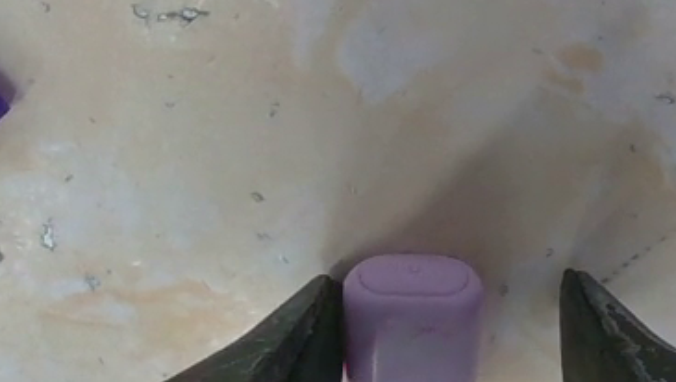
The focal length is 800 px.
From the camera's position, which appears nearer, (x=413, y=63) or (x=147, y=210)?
(x=413, y=63)

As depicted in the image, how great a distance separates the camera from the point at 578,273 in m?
0.135

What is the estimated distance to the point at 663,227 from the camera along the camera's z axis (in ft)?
0.443

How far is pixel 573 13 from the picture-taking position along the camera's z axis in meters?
0.117

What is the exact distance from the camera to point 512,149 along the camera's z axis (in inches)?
5.18

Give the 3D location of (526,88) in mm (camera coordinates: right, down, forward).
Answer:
(30, -16, 125)

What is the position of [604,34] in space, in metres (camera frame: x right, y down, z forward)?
(0.041, -0.024, 0.119)

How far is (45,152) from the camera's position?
145mm

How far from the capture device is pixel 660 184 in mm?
131

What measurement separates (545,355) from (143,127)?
8.6 cm

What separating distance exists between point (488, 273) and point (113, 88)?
2.81 inches

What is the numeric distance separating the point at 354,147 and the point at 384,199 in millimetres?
11

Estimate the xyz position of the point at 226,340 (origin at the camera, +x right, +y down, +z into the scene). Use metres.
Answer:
(-0.021, 0.029, 0.163)

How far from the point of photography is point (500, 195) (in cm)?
13.7

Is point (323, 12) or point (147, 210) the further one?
point (147, 210)

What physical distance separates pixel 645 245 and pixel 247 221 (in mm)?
71

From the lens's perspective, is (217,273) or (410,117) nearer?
(410,117)

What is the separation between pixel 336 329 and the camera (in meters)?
0.134

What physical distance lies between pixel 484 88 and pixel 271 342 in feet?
0.169

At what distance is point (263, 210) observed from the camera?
0.477 feet

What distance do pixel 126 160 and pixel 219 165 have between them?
16 millimetres
